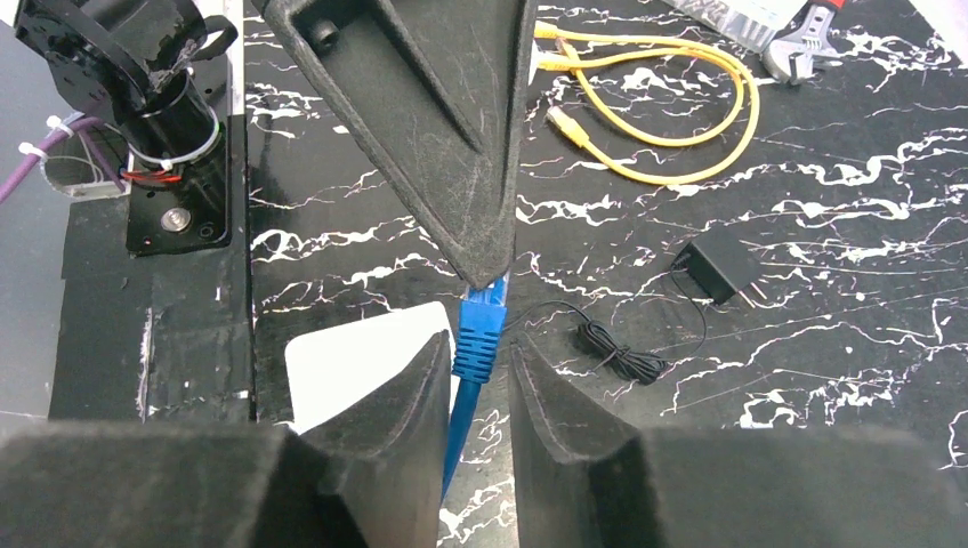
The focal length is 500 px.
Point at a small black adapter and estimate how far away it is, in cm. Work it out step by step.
Pixel: (717, 262)
Edge pixels: (691, 241), (746, 287)
Size in pixels = √((746 − 691)² + (287 − 241)²) = 72 px
Physical size ≈ 4.9 cm
Depth = focal length × physical size ÷ size in pixels = 500 × 4.9 ÷ 72 = 34.0 cm
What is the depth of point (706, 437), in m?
0.034
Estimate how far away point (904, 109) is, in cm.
46.8
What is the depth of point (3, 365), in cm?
31.2
